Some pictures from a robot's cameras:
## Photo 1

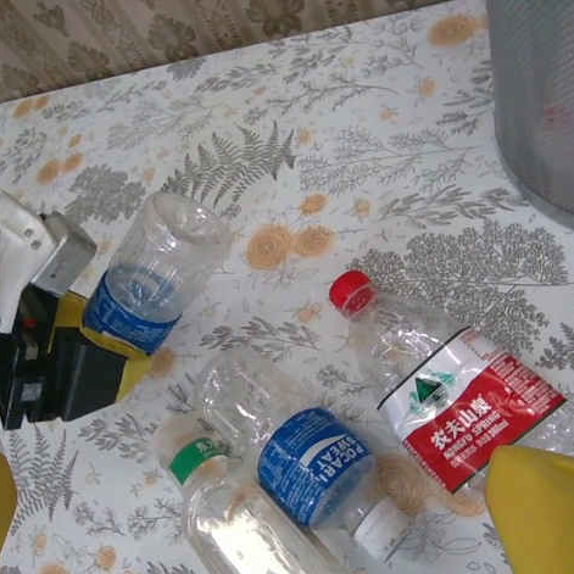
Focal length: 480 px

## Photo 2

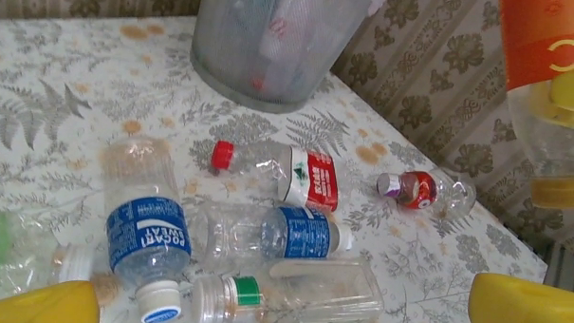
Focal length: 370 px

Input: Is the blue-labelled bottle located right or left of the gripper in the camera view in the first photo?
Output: Left
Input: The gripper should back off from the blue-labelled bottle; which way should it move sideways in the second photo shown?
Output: Right
